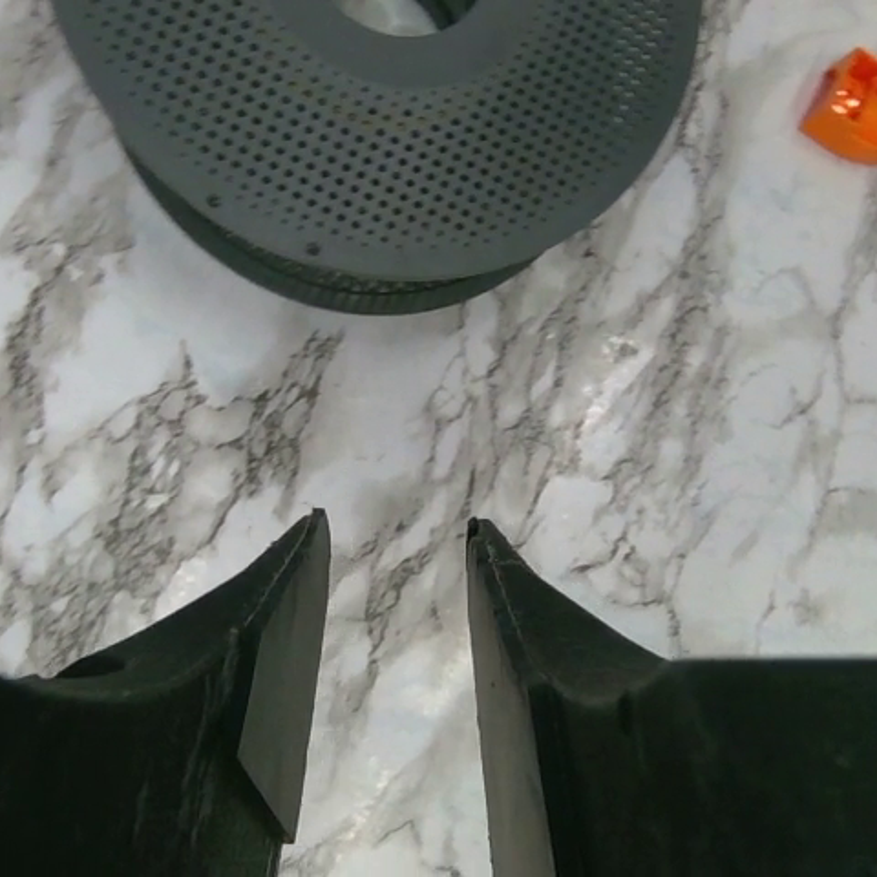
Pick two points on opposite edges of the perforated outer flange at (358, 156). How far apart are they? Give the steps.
True span ≈ 15.5 cm
Edge pixels: (134, 156), (651, 156)
Span in the image = 651 − 134 = 517 px
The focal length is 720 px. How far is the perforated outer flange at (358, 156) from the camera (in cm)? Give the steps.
Depth = focal length × true span ÷ span in the image = 720 × 15.5 ÷ 517 = 21.6 cm
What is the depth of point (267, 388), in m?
0.267
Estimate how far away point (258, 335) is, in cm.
26.6
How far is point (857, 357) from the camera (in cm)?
31.9
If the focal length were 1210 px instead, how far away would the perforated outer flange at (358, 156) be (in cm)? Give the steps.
Depth = focal length × true span ÷ span in the image = 1210 × 15.5 ÷ 517 = 36.3 cm
